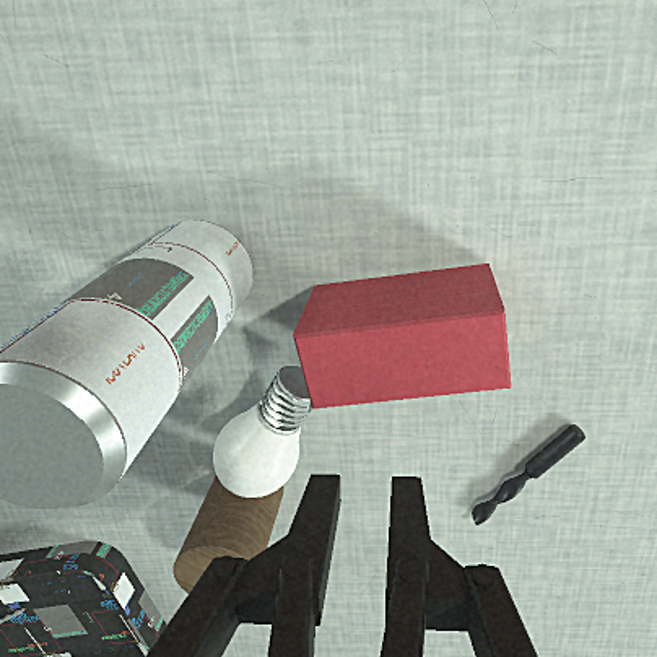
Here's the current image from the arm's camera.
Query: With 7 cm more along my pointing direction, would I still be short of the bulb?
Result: Yes
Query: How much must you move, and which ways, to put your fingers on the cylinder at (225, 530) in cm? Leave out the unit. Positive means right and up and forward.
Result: -8.6, -12.6, 9.4
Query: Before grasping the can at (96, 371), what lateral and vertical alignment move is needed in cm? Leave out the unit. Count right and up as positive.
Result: -7.9, 2.2
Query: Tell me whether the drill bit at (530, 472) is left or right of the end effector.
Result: right
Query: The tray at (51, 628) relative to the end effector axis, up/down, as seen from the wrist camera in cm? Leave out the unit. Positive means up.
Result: -28.7
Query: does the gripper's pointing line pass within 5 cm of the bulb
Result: No
